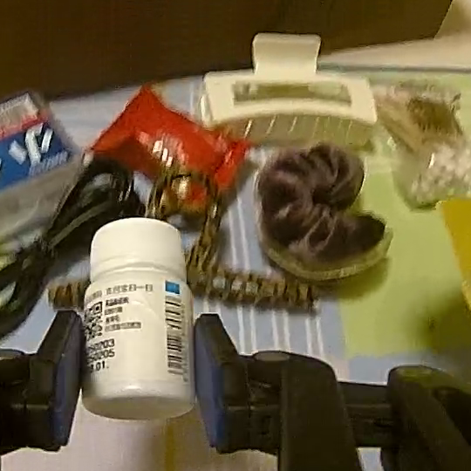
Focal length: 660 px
Which way, rightward or leftward in the camera's view, must the dark scrunchie be slid to knock into the white bottle seen at [136, 297]? Leftward.
In a depth map coloured red for near and blue for far, would the white bottle seen at [136, 297] be bluer than the dark scrunchie? No.
Which of the white bottle seen at [136, 297] or the dark scrunchie could the wrist camera touch with a shorter straight move? The white bottle.
In 'from the camera, the dark scrunchie is on the ___ of the white bottle seen at [136, 297]', which option is incorrect, right or left? Left.
Which is nearer to bumping into the bottom border of the picture: the white bottle seen at [136, 297] or the dark scrunchie? The white bottle.
